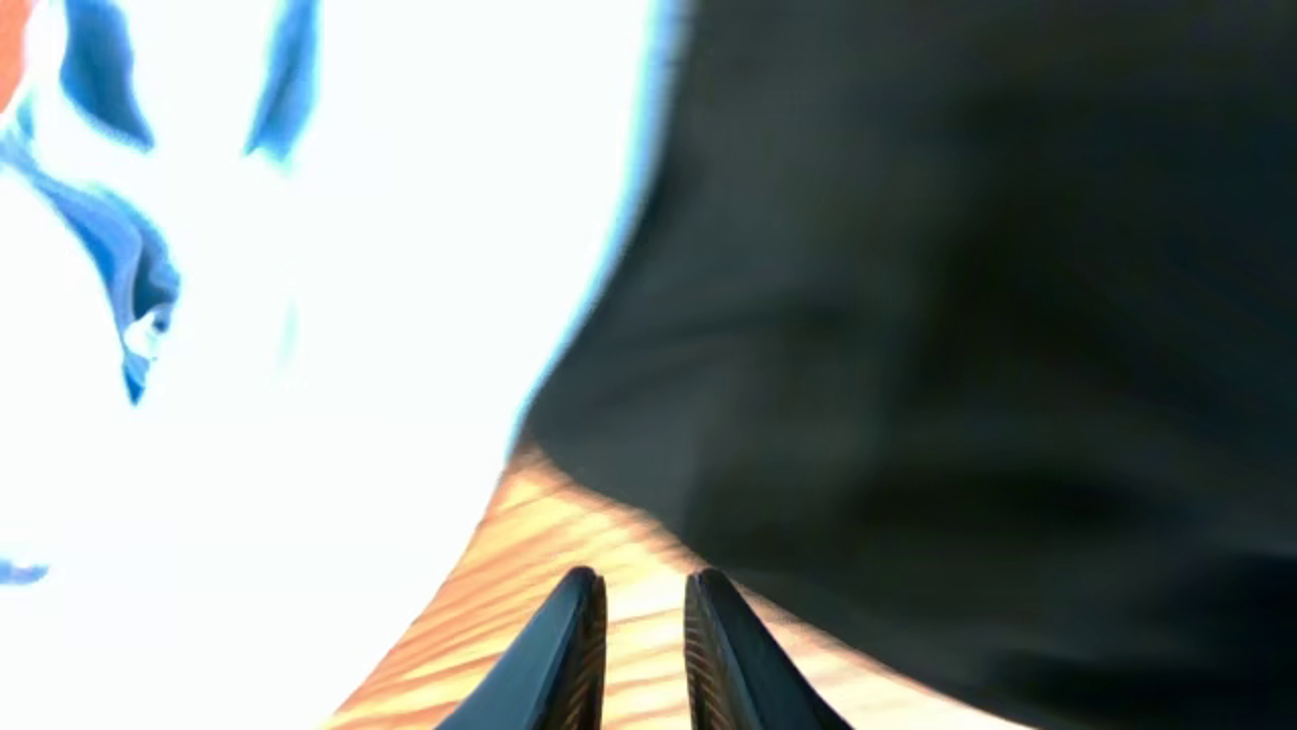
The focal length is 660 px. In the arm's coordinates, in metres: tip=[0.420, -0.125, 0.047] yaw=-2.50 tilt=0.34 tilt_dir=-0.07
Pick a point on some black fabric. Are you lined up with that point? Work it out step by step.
Black fabric: pixel (925, 382)
Spot straight below the gripper: (708, 469)
Gap right in the image ≈ 0.043 m
Gap up in the image ≈ 0.024 m
Image right, in the arm's axes = (cos(yaw), sin(yaw)) = (cos(-2.50), sin(-2.50)) = (-0.801, -0.598)
Image up, in the arm's axes = (-sin(yaw), cos(yaw)) = (0.598, -0.801)
Move = gap right × image right + gap up × image up = 0.043 × (-0.801, -0.598) + 0.024 × (0.598, -0.801) = (-0.020, -0.045) m
Target = tip + move = (0.420, -0.125) + (-0.020, -0.045) = (0.400, -0.170) m
Length of the move = √((-0.020)² + (-0.045)²) = 0.049 m
Lined up (within 0.02 m)? 0.049 ≥ 0.02, so no
